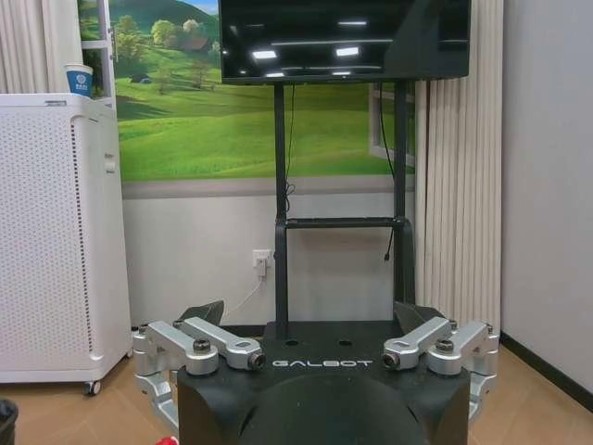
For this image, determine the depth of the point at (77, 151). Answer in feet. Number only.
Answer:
4.0
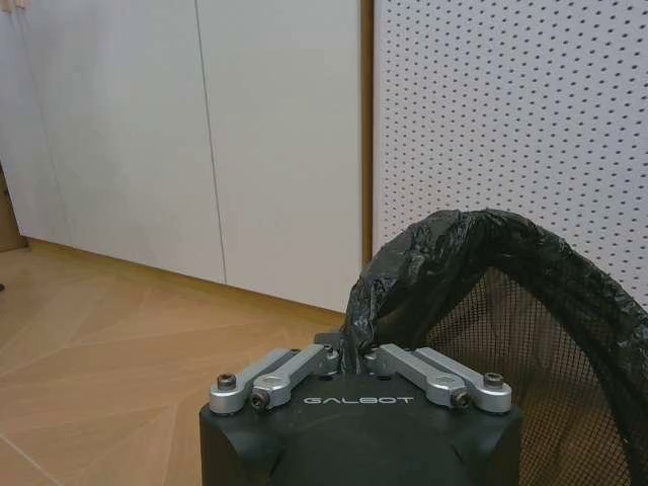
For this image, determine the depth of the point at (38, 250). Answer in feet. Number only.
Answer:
5.2
